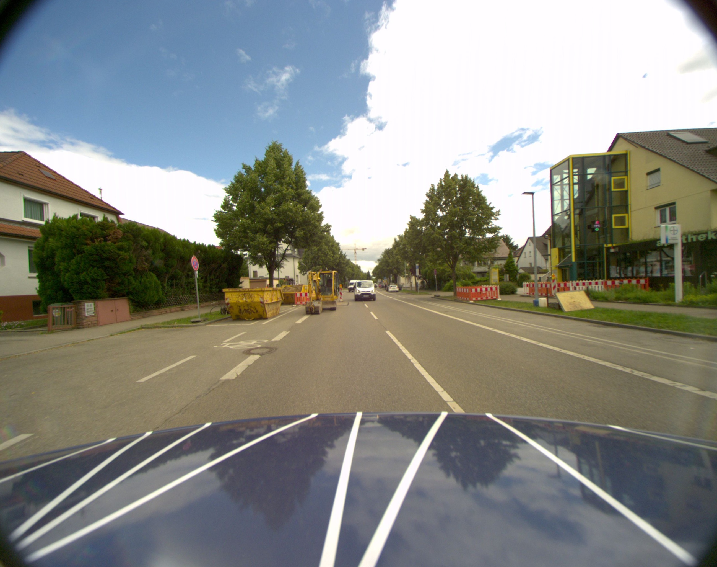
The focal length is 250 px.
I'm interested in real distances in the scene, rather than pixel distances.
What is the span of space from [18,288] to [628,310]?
2849 centimetres

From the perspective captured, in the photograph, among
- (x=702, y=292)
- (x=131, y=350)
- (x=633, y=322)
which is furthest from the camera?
(x=702, y=292)

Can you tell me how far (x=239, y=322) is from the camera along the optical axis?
1189cm

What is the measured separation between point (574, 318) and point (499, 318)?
2.58 m

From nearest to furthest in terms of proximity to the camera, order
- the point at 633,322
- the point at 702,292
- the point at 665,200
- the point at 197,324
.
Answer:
the point at 633,322 < the point at 197,324 < the point at 702,292 < the point at 665,200

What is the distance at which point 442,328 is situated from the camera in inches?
358

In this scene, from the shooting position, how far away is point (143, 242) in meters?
12.3

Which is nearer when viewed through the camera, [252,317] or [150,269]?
[252,317]

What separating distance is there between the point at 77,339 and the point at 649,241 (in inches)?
1168

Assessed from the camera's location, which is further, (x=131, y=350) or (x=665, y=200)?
(x=665, y=200)

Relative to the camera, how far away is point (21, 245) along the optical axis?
1250 cm

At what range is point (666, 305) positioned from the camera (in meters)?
11.0

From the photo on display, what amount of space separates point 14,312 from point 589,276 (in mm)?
36607

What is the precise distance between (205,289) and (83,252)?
29.0ft

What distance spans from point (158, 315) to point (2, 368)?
27.4 ft

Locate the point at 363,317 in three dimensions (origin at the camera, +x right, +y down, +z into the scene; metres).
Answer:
(0.17, 1.56, 12.68)

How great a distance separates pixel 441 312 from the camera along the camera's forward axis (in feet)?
45.4

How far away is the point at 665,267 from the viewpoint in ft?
50.8

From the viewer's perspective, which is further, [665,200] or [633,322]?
[665,200]

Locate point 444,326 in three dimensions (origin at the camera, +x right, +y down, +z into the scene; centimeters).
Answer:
(321, 152, 952)

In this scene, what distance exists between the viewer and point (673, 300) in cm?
1154

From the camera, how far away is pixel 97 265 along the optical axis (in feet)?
33.8

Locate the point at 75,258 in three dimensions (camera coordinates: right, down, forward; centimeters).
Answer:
(-1165, -111, 1030)
